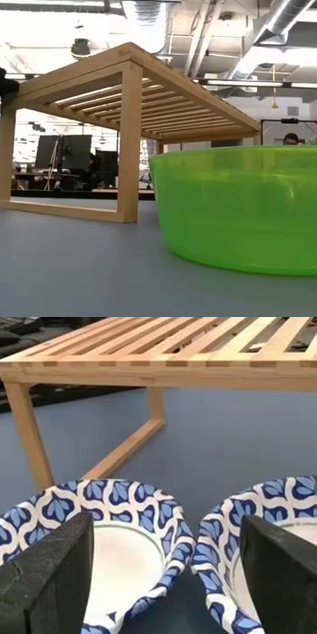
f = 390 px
the camera and the surface at (205, 349) more than 110 mm apart? (Y/N)
Y
What distance separates the surface at (193, 426) from the camera? (in mm) Answer in a sentence.
The camera is separated from the surface at (193, 426) by 583 mm.
Say whether the surface at (298, 602) sits closer to the lens than the surface at (174, 431) does. (Y/N)
Y
Let me know the depth of the surface at (227, 622). (in mm) Answer in a sentence.
Measured from the camera, the surface at (227, 622) is 227 mm away.
